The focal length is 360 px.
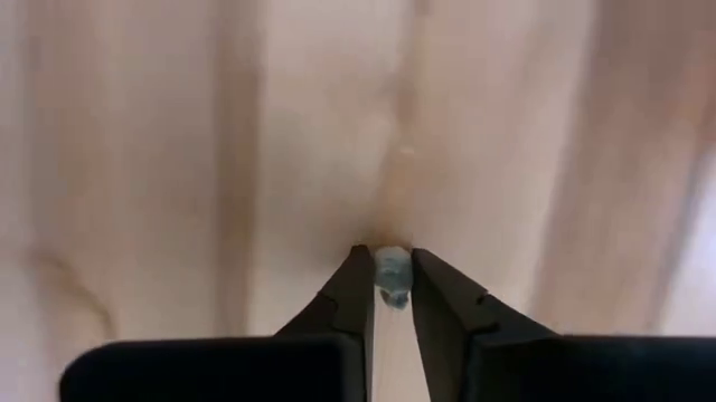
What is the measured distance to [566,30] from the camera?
0.095m

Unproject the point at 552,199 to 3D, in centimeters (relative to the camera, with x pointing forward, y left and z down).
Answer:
(10.6, -5.5, 0.0)

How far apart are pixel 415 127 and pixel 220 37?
0.057 metres

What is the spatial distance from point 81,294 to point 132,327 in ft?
0.061

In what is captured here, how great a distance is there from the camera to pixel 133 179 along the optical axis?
10.4 centimetres

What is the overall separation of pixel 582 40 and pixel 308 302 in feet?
0.353

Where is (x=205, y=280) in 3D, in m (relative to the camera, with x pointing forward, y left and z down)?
(0.112, 0.049, 0.025)

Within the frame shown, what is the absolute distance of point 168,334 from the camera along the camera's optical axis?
116 millimetres

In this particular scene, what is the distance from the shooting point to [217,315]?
11.4cm

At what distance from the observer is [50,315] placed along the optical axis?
0.114 m

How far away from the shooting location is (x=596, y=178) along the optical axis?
0.104 metres

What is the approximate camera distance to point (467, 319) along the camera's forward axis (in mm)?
64

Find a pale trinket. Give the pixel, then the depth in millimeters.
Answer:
[391,276], 99 millimeters

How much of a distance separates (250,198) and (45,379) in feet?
0.314

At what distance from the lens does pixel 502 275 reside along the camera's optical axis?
11.1 centimetres
